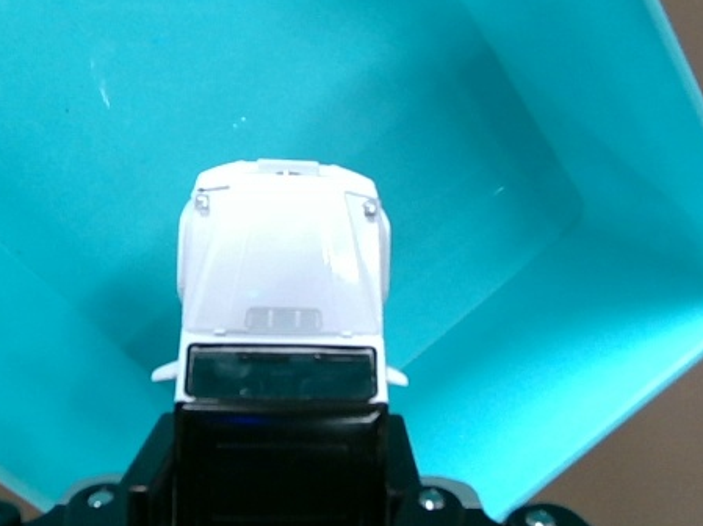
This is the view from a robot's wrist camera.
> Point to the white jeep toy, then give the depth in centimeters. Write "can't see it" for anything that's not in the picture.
(x=282, y=293), 13.5cm
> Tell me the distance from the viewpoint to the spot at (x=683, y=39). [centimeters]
30.2
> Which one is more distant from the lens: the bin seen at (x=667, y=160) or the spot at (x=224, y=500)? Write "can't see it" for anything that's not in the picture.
bin seen at (x=667, y=160)
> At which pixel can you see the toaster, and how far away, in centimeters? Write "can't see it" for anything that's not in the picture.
can't see it
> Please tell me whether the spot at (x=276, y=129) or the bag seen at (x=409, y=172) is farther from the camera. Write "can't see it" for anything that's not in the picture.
can't see it
